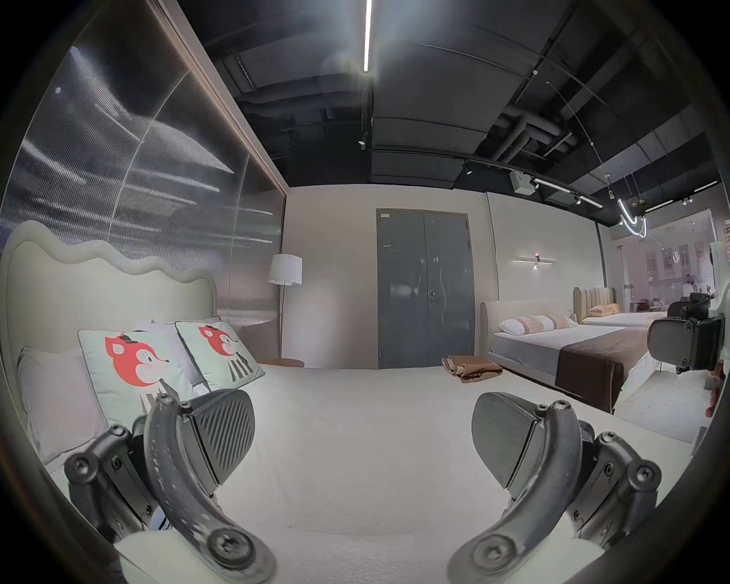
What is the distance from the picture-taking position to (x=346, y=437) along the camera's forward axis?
1.826ft

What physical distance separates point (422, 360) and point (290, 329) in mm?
1882

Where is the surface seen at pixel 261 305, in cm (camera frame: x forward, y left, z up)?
(231.2, 120.6, -16.6)

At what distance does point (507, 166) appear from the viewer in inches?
89.72

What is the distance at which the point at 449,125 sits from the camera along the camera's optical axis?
175.2 cm

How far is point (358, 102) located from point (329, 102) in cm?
39.8

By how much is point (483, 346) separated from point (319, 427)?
2.892 metres

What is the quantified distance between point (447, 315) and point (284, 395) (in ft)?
8.455

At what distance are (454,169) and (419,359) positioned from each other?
2.717 meters

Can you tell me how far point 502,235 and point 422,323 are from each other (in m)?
1.966

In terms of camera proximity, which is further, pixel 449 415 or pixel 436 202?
pixel 436 202

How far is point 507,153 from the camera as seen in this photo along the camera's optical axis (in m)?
2.705

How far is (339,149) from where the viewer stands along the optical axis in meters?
3.062

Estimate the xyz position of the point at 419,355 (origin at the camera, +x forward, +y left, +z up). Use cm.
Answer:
(288.6, -76.0, -89.3)

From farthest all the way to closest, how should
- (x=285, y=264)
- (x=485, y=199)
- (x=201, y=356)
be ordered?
(x=485, y=199) > (x=285, y=264) > (x=201, y=356)

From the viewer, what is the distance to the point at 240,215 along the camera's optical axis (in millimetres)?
1815

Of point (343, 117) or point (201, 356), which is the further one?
point (343, 117)

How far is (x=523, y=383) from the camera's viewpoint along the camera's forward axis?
2.704 feet

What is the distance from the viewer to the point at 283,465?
0.398 meters

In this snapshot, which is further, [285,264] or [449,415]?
[285,264]

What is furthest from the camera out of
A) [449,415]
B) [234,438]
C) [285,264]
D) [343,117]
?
[343,117]

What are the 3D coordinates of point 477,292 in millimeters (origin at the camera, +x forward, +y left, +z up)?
(2950, -1661, -21)

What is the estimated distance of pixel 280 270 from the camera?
6.960ft
